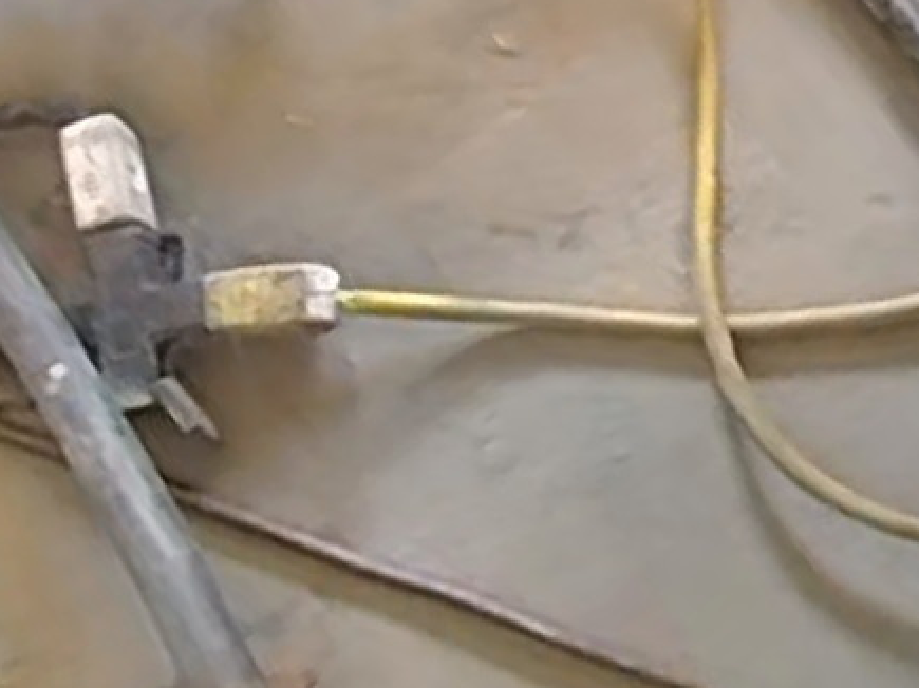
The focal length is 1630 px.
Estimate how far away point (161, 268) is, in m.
0.509
